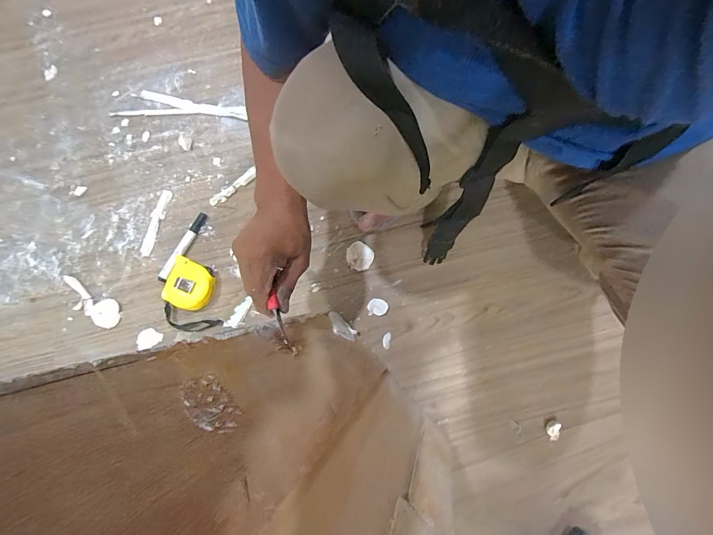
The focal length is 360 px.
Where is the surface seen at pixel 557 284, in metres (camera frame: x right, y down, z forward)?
(0.334, 0.028, 0.591)

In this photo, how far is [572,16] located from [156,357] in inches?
11.56

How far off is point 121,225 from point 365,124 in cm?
59.0

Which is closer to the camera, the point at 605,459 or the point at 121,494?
the point at 121,494

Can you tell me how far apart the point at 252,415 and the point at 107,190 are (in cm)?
62.9

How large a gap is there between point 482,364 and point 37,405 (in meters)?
0.55

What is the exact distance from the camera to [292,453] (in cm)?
25.7

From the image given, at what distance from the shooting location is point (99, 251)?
2.101 ft

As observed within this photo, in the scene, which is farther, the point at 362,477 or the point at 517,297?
the point at 517,297

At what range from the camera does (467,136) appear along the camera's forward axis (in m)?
0.32

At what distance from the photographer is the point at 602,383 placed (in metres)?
0.54

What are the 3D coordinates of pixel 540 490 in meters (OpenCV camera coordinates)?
(0.268, 0.325, 0.515)

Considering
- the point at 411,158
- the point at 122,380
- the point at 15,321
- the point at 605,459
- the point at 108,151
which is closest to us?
the point at 122,380

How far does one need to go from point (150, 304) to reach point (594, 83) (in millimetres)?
659

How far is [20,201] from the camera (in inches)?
26.37

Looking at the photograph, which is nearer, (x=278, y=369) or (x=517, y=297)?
(x=278, y=369)

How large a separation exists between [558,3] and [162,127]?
742mm

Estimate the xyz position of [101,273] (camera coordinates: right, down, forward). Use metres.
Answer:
(-0.453, 0.011, 0.627)

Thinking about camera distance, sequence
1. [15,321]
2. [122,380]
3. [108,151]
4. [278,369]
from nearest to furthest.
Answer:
1. [122,380]
2. [278,369]
3. [15,321]
4. [108,151]

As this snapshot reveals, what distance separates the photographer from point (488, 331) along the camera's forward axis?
0.58m

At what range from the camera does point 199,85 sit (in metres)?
0.73

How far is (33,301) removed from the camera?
24.36 inches

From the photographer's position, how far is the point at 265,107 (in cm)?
41.8
